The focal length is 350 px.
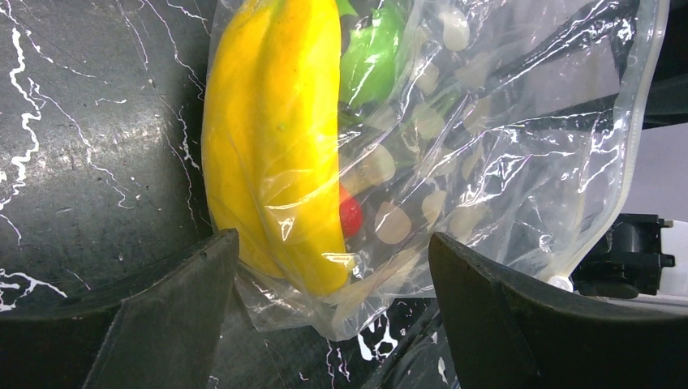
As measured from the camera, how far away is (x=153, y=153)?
0.174 meters

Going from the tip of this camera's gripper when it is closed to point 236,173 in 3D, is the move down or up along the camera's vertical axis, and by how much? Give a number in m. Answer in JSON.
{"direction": "up", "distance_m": 0.028}

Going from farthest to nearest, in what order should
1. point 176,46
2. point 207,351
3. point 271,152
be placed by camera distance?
1. point 176,46
2. point 271,152
3. point 207,351

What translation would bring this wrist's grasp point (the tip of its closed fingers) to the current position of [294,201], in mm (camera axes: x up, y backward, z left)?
(16, 9, 15)

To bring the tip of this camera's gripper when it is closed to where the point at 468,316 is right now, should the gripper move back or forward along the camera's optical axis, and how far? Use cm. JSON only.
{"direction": "back", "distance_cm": 4.4}

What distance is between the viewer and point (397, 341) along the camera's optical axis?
291 mm

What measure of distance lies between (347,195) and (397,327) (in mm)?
168

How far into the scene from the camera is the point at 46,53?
0.488ft

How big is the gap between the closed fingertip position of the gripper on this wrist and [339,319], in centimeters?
4.5

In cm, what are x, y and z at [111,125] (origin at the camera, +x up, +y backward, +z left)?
(3.4, -16.3, 10.6)

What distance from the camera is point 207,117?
0.155 metres

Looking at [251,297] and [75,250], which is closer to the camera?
[75,250]

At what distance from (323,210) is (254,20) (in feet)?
0.288

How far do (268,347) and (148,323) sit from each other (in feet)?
0.464

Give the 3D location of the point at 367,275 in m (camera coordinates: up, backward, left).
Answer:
(-0.039, -0.175, -0.015)

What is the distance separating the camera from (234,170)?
0.150 m

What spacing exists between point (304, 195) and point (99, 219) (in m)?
0.096

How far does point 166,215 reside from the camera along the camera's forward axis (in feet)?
0.578

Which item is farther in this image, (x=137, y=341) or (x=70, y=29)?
(x=70, y=29)

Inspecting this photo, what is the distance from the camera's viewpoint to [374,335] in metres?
0.272

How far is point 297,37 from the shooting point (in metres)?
0.138

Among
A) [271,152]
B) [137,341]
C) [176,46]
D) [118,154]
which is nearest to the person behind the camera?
[137,341]

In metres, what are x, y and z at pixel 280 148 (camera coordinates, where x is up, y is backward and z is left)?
(0.019, -0.138, 0.022)

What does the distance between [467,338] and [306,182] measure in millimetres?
79

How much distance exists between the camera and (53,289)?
143mm

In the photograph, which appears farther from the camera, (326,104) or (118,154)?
(118,154)

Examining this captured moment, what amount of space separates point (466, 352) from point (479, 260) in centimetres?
2.9
